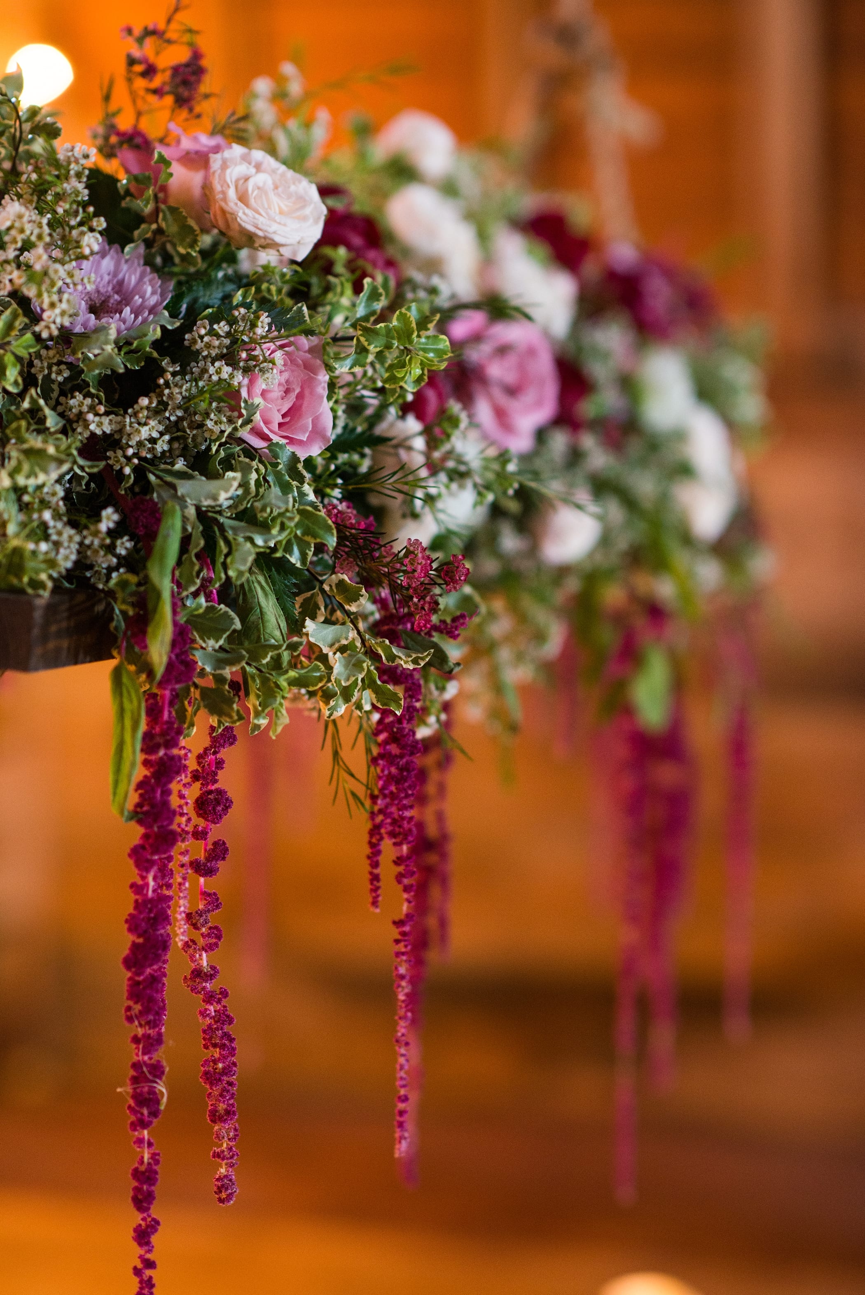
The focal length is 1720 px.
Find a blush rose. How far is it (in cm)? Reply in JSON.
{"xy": [506, 378], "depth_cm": 93.5}
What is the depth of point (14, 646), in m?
0.67
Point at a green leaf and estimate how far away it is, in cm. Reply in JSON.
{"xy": [162, 585], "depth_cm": 65.4}
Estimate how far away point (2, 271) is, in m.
0.67
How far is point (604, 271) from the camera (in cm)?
118.8
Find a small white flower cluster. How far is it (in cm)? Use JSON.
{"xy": [179, 397], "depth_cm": 69.7}
